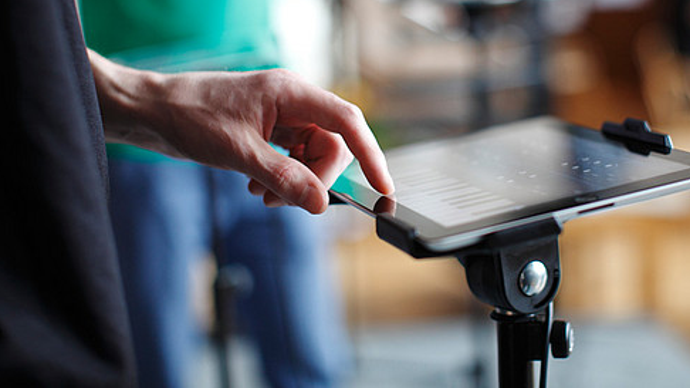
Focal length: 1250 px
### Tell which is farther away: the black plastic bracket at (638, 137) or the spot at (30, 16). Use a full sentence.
When the black plastic bracket at (638, 137) and the spot at (30, 16) are compared by camera distance, the farther is the black plastic bracket at (638, 137).

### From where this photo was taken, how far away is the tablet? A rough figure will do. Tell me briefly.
Measured from the camera, the tablet is 775 mm away.

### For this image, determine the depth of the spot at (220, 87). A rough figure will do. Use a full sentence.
Measured from the camera, the spot at (220, 87) is 791 mm away.

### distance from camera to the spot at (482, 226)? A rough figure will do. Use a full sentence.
Looking through the camera, the spot at (482, 226) is about 705 mm away.

